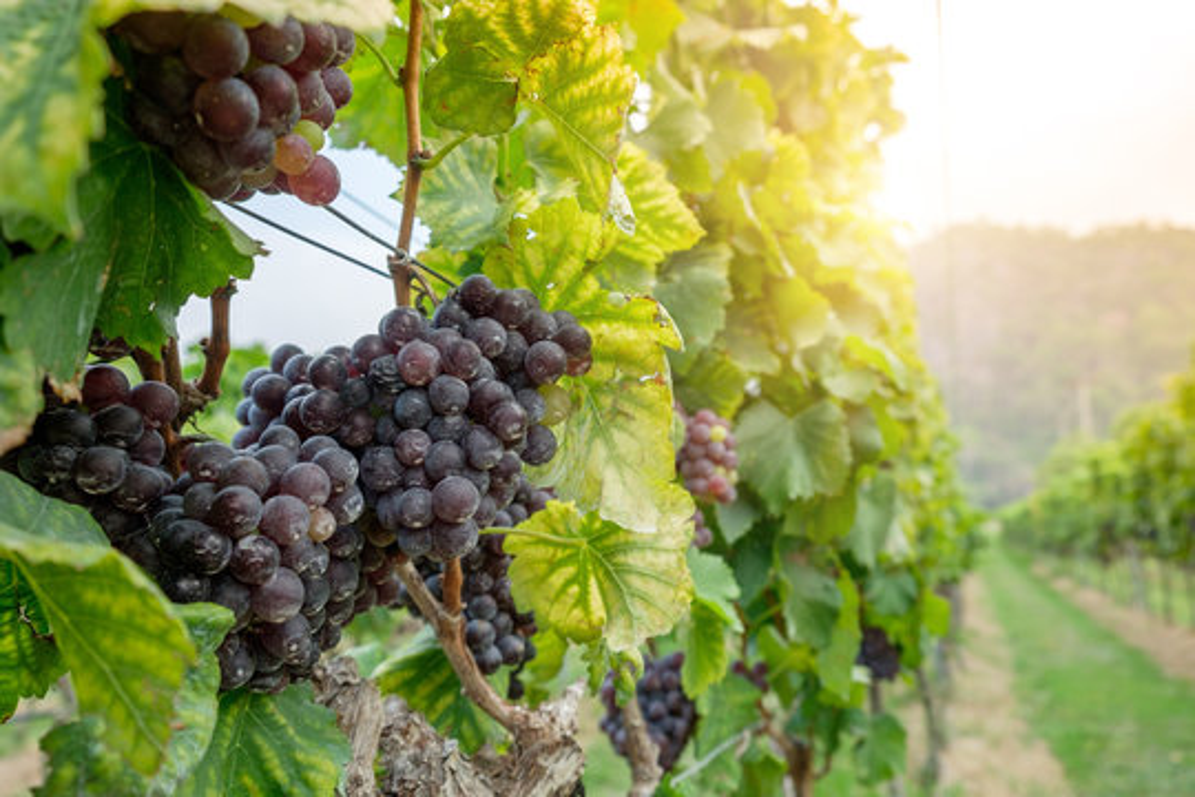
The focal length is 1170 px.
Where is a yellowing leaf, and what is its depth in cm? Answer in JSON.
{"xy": [598, 576], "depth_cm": 44.6}
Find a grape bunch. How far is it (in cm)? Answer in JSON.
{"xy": [432, 408], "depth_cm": 38.1}
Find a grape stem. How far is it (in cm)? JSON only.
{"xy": [461, 651], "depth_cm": 47.7}
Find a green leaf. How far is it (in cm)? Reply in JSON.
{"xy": [618, 377], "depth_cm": 43.5}
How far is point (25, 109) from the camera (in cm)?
26.0
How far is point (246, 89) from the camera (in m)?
0.31
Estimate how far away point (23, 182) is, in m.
0.25
